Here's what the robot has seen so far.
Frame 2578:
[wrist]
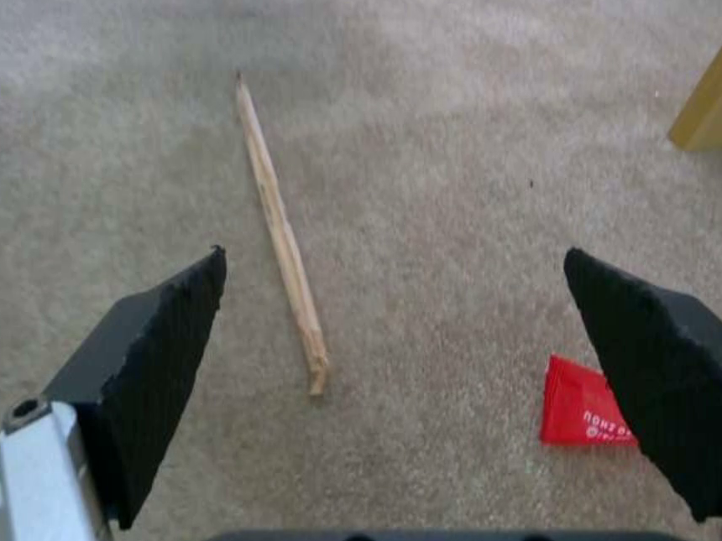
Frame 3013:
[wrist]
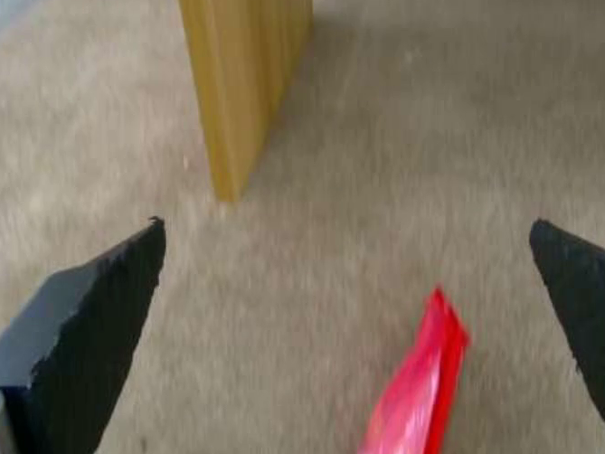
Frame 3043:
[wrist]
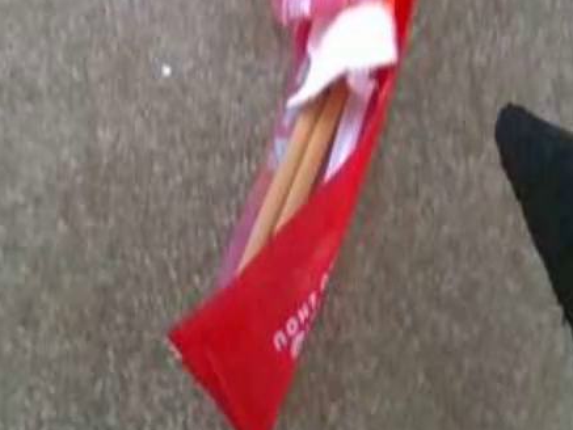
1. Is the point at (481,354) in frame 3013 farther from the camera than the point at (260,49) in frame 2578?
No.
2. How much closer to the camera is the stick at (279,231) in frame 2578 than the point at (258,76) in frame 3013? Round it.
0.25 meters.
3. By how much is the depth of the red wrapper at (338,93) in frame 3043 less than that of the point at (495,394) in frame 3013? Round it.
0.13 meters.
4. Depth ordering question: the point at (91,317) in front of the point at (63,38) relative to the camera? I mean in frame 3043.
Yes.
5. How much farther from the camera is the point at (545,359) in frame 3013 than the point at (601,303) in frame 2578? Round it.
0.26 meters.
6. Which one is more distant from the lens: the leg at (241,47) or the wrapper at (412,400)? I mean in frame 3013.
The leg.
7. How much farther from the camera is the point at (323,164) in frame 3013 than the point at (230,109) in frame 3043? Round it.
0.33 meters.
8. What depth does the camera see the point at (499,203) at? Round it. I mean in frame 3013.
0.50 meters.
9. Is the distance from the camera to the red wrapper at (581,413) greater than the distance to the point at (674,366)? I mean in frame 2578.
Yes.
